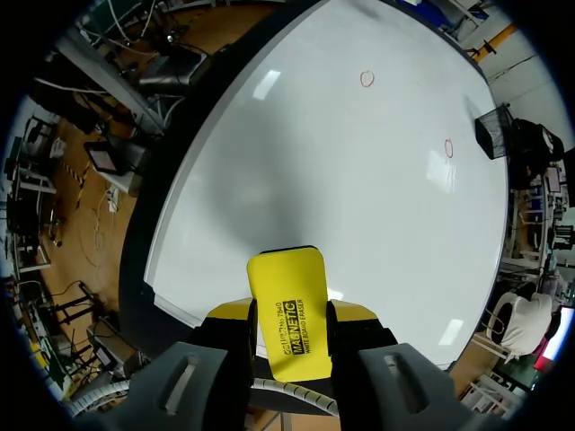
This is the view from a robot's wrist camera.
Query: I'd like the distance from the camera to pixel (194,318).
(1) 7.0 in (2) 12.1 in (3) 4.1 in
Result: 1
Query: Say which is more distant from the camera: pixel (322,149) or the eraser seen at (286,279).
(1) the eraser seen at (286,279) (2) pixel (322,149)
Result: 2
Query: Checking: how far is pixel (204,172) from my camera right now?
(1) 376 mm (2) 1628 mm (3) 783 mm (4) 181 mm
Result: 4
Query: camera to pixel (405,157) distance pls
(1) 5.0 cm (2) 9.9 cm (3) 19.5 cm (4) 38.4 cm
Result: 3
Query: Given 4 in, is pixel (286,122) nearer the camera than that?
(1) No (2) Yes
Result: 1
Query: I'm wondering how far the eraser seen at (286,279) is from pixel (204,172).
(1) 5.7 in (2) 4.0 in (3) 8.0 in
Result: 1
